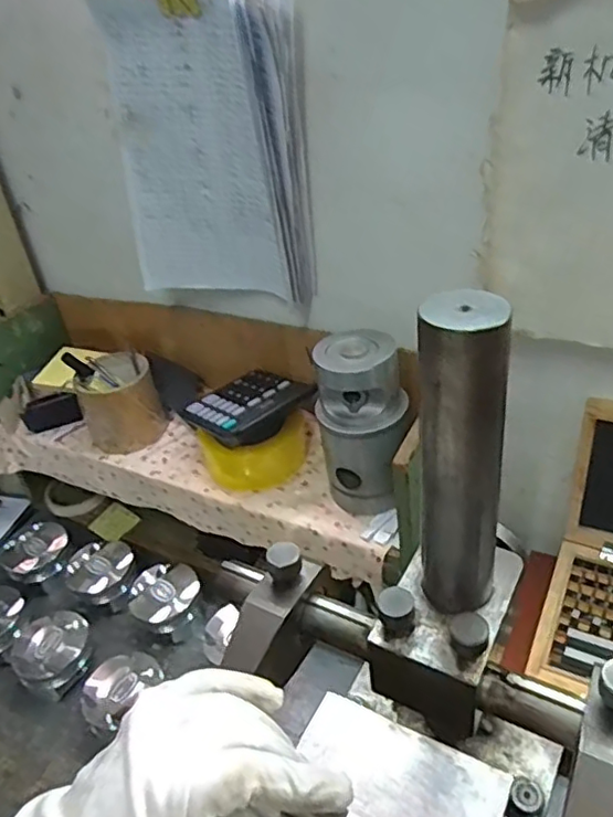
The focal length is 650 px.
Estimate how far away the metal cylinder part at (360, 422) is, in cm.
65.1
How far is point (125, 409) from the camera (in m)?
0.749
